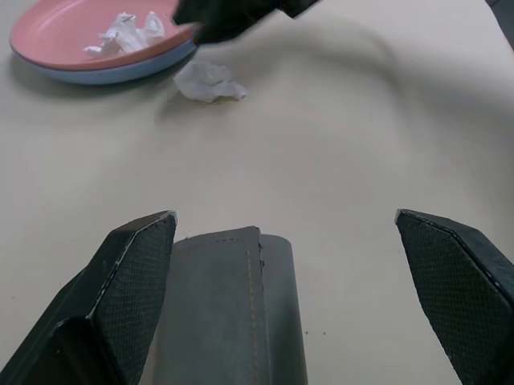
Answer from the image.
width of the white tissue at 202,82 = 32 mm.
max dimension of the white tissue at 202,82 = 62 mm.
viewer distance to the light blue plate = 277 mm.
depth to the white tissue at 202,82 = 268 mm.
